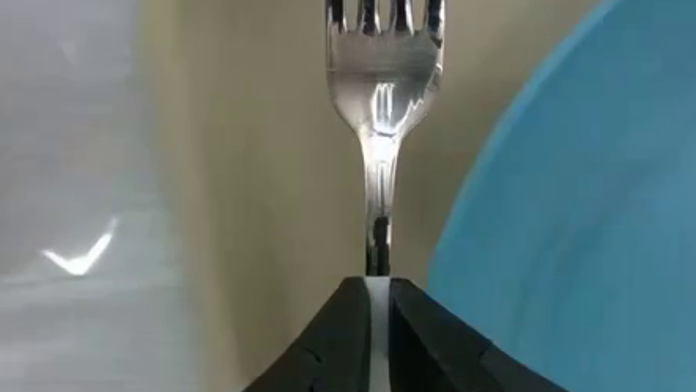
Is the fork at x=385, y=68 less than 20 cm out from the lens?
Yes

i need the depth for pixel x=236, y=128
About 16.5 cm

Where along the depth axis is pixel x=638, y=210, counting from the camera?
About 16.1 cm

How far into the scene is pixel x=372, y=331, counting from the camera?
About 9.1 cm

Distance between pixel x=638, y=210 and the fork at x=385, y=68 please
About 10.1 cm

